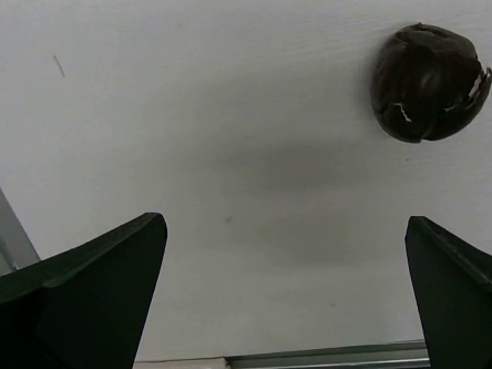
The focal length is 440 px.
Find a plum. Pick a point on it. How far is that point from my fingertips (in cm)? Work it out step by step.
Where the fingertips would meet: pixel (282, 224), depth: about 14.9 cm
Plum: pixel (429, 83), depth: about 19.9 cm
Ahead = object depth - fingertip depth = 19.9 - 14.9 = 5.0 cm
Right of the fingertips: about 6.5 cm
Down from the fingertips: about -5.9 cm
Distance = sqrt(ahead^2 + right^2 + down^2) = sqrt(5.0^2 + 6.5^2 + (-5.9)^2) = 10.1 cm
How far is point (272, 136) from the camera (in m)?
0.27
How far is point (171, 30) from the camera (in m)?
0.24
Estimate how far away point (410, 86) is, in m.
0.20
